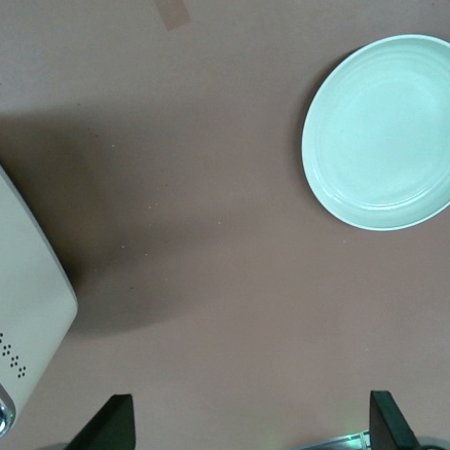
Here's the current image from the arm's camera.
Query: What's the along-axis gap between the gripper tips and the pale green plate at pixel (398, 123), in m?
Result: 0.268 meters more.
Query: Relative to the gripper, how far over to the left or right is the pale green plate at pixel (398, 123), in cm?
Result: 13.4 centimeters to the right, approximately.
